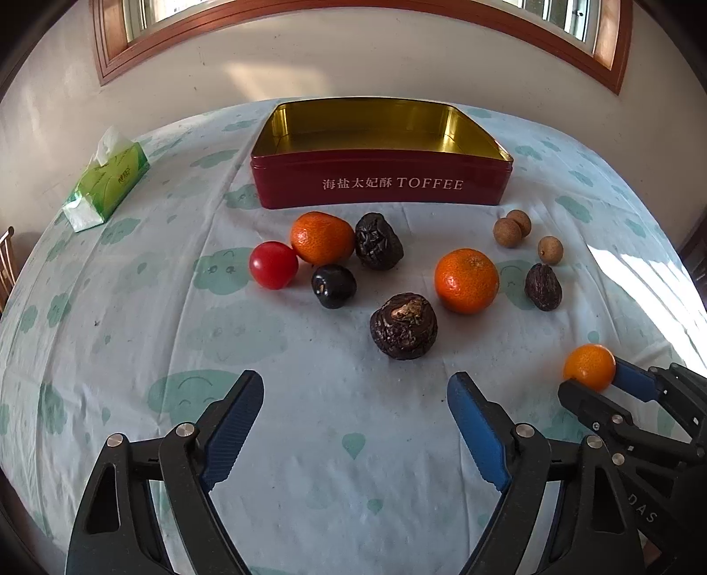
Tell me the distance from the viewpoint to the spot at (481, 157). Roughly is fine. approx. 19 cm
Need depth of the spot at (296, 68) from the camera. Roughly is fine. approx. 45 cm
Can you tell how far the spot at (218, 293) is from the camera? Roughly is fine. approx. 17 cm
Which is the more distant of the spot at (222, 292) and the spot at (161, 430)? the spot at (222, 292)
